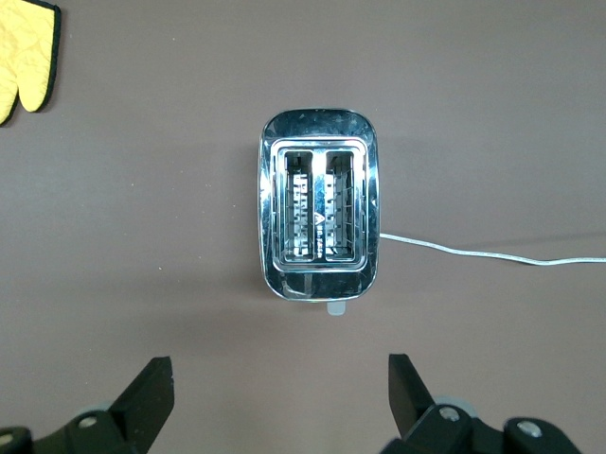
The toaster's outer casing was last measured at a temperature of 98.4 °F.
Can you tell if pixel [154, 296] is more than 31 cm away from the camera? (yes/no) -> Yes
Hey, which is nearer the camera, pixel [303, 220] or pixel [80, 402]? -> Pixel [303, 220]
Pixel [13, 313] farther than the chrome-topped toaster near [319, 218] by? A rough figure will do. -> 18 cm
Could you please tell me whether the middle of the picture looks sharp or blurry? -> Fairly sharp
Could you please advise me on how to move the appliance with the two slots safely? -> Make sure it is unplugged and cool, then hold it by both sides and keep the cord clear.
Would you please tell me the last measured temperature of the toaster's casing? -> 98.4 °F
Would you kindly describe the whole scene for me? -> A shiny metal toaster with two slots sits on a plain greyish-brown surface, seen from above, with a pale cord running off to the right. Part of a yellow fabric item with dark trim shows in the top left corner. Two black gripper fingers reach in from the bottom edge.
